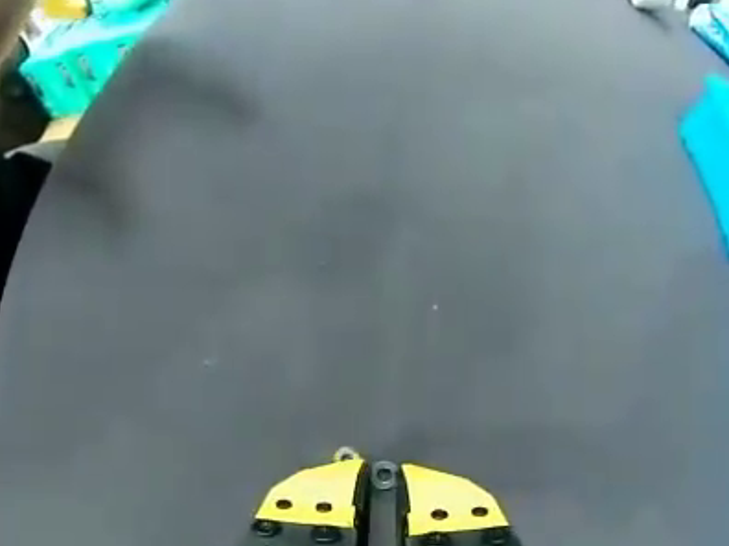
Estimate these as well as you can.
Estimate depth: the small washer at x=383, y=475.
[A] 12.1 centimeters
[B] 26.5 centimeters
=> [A] 12.1 centimeters
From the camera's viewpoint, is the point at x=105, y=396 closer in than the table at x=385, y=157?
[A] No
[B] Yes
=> [B] Yes
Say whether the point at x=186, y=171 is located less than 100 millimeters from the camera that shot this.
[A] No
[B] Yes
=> [A] No
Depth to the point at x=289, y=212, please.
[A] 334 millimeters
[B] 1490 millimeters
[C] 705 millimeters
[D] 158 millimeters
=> [D] 158 millimeters
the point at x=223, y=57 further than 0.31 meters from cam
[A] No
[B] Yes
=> [A] No
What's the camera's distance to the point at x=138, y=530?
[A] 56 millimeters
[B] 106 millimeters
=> [B] 106 millimeters
